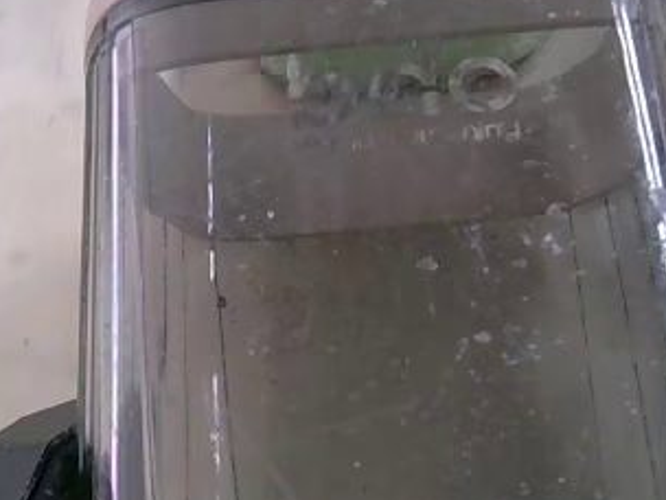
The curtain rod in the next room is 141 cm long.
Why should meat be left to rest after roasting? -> Resting helps the meat keep its juices when it is sliced.
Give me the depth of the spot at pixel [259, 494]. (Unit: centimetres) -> 7.4 cm.
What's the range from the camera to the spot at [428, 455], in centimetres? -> 7.6 cm.
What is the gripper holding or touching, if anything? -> Nothing that can be seen
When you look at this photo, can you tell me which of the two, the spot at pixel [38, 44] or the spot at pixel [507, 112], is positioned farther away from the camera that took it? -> The spot at pixel [38, 44].
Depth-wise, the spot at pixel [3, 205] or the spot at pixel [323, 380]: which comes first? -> The spot at pixel [323, 380].
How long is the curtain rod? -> The curtain rod is 141 cm long.
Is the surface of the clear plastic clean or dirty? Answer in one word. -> Dirty
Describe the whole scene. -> A clear, see-through container or casing fills most of the view, with pale specks and marks on its surface. Faint lettering and a patch of green show near the top. A pale surface is visible on the left, with something dark in the lower left corner.
